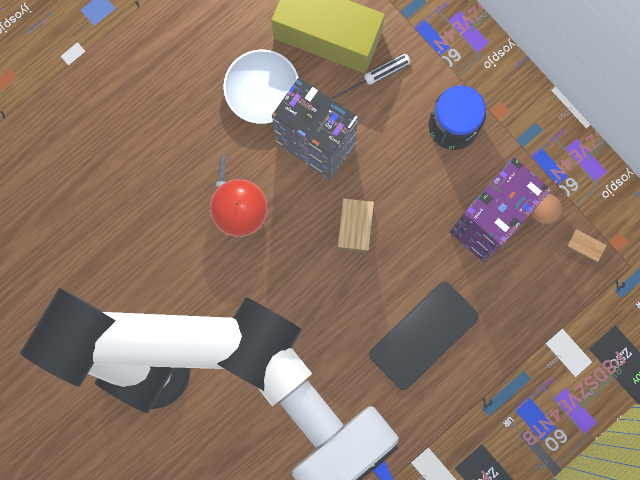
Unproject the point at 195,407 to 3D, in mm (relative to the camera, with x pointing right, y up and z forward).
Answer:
(-173, -232, 1660)

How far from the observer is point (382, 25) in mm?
1681

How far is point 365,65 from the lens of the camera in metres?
1.681

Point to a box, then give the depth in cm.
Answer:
(330, 29), 164.2 cm

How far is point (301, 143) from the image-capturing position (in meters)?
1.585

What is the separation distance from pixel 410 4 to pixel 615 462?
1015mm

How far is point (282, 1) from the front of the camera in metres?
1.648

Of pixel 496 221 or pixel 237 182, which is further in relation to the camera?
pixel 237 182

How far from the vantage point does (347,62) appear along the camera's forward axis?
1701mm

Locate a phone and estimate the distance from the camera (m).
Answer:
[423, 335], 1.664 m

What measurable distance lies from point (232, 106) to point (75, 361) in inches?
19.61

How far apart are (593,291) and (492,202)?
0.261 metres

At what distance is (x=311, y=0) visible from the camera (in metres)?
1.648

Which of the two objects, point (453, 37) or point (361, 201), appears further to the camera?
point (453, 37)

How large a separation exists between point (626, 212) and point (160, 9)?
112.0 centimetres

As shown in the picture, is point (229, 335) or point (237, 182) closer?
point (229, 335)

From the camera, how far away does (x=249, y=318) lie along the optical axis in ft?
4.619

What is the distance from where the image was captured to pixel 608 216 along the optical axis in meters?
2.410

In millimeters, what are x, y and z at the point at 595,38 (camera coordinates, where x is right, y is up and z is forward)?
(485, 355, 2108)
